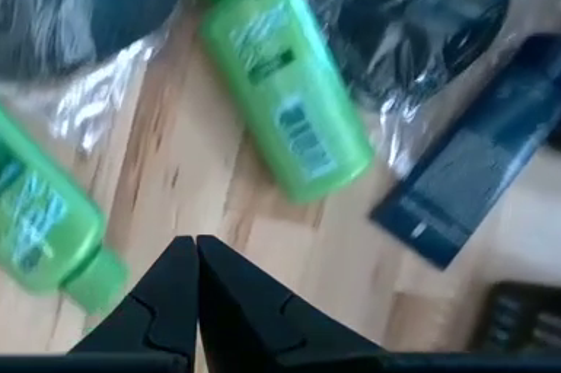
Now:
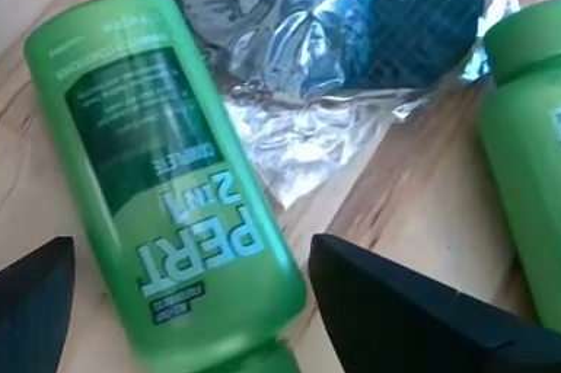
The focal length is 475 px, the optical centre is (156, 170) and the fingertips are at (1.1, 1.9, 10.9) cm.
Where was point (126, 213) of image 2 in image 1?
out of view
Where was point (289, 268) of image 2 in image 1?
[91, 208]
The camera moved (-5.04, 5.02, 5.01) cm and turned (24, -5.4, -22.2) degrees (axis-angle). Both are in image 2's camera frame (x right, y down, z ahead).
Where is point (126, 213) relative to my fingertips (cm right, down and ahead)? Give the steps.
Match in image 1: out of view, so can't triangulate
Depth by eye ~ 9.3 cm
Right of the camera = (x - centre x) * depth / focal length = (126 - 156) * 9.3 / 475 = -0.6 cm
Down from the camera = (y - centre y) * depth / focal length = (213 - 170) * 9.3 / 475 = 0.8 cm
Offset = (right, down, depth) - fingertips = (-0.6, 0.8, 9.3) - (1.1, 1.9, 10.9) = (-1.7, -1.1, -1.6) cm
Between the fingers? maybe
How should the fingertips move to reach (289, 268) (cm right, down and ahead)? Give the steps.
Match in image 1: (91, 208)
Lens distortion: small
Corrected for the turn = (91, 208) rotated by (-24, 5.4, 22.2) degrees = (79, 398)
Disparity in x = 79 - 289 = -210 px
Pixels from centre = 79 - 156 = -77 px
Depth = (focal length * move right - pixels from centre * move ahead) / disparity = (475 * (-5.04) - (-77) * 5.01) / (-210) = (-2394 - (-385.77)) / (-210) = -2008.23 / (-210) = 9.6 cm
Right of the camera = (x - centre x) * depth / focal length = (289 - 156) * 9.6 / 475 = 2.7 cm
Down from the camera = (y - centre y) * depth / focal length = (268 - 170) * 9.6 / 475 = 2.0 cm
Offset = (right, down, depth) - fingertips = (2.7, 2.0, 9.6) - (1.1, 1.9, 10.9) = (1.6, 0.1, -1.3) cm
Between the fingers? yes
